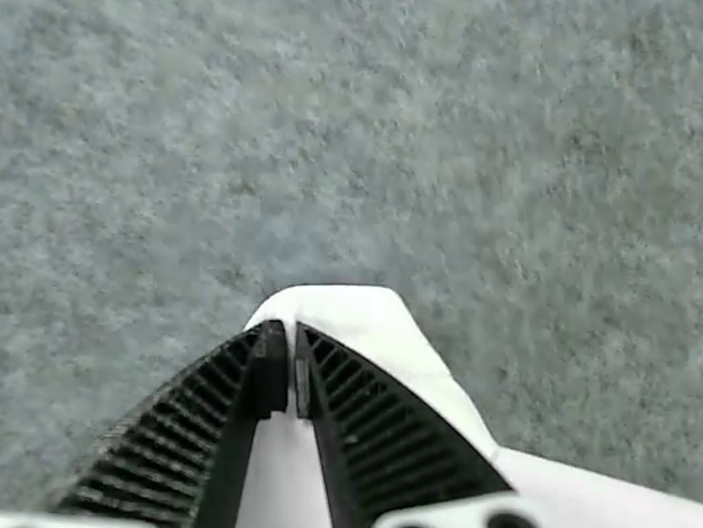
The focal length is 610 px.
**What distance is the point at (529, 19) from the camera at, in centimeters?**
about 16 cm

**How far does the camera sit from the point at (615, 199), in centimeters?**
about 15 cm

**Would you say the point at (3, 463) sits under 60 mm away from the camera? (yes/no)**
no

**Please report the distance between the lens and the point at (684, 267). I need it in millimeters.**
about 152 mm

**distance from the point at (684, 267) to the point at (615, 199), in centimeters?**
about 2 cm

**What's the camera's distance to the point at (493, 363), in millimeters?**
about 141 mm

